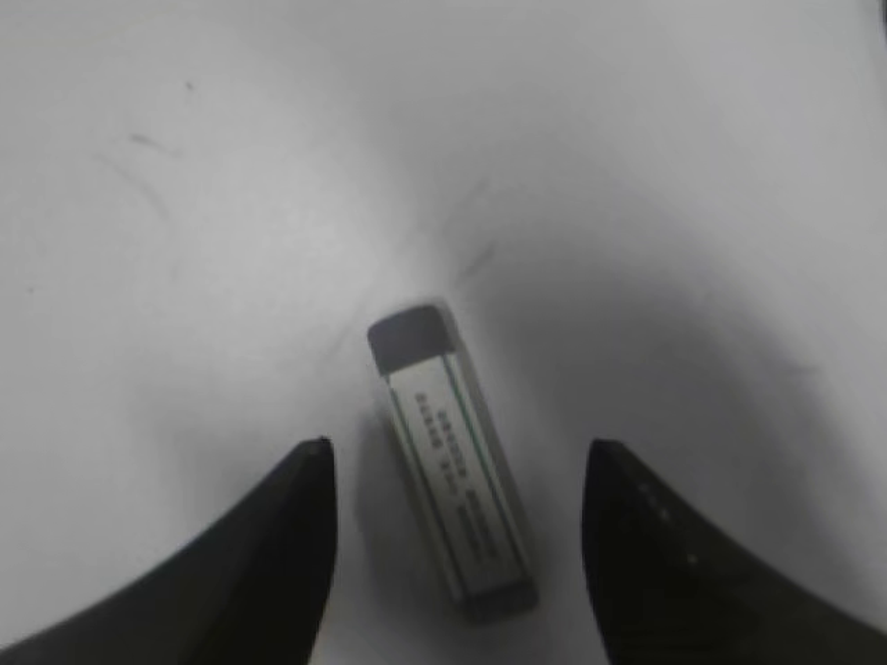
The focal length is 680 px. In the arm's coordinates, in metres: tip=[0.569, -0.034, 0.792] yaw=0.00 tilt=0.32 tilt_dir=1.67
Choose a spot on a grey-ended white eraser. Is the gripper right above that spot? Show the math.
Grey-ended white eraser: at (452, 478)
Going straight down, the gripper lands at: (460, 489)
Offset right in the picture: about -0.002 m
Offset up in the picture: about 0.001 m
Picture right, in the arm's axes = (cos(yaw), sin(yaw)) = (cos(0.00), sin(0.00)) = (1.000, 0.000)
Picture up, in the arm's axes = (-sin(yaw), cos(yaw)) = (0.000, 1.000)
Move = offset right * picture right + offset up * picture up = -0.002 * (1.000, 0.000) + 0.001 * (0.000, 1.000) = (-0.002, 0.001) m
Target = tip + move = (0.569, -0.034) + (-0.002, 0.001) = (0.567, -0.033) m
Distance to move = sqrt((-0.002)^2 + 0.001^2) = 0.002 m
Lined up (within 0.02 m)? 0.002 < 0.02, so yes
